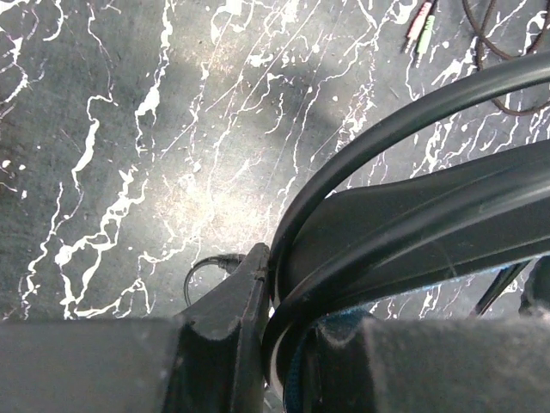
What depth would a depth sensor at the camera report for the spot at x=51, y=164? Reply in plain English.
Answer: Around 322 millimetres.
How far from the camera would you say the spot at x=506, y=240 is? Reply in plain English.
Answer: Maybe 68 millimetres.
Where along the depth axis is the spot at x=172, y=249, counting from the camera? Reply in plain English.
Answer: The camera is 370 millimetres from the spot at x=172, y=249.
Distance from the spot at x=172, y=249 to the spot at x=506, y=240? Reply in plain English.
Answer: Close to 336 millimetres.
What depth does the camera see the spot at x=213, y=371 at? Reply in plain English.
Answer: The spot at x=213, y=371 sits about 48 millimetres away.
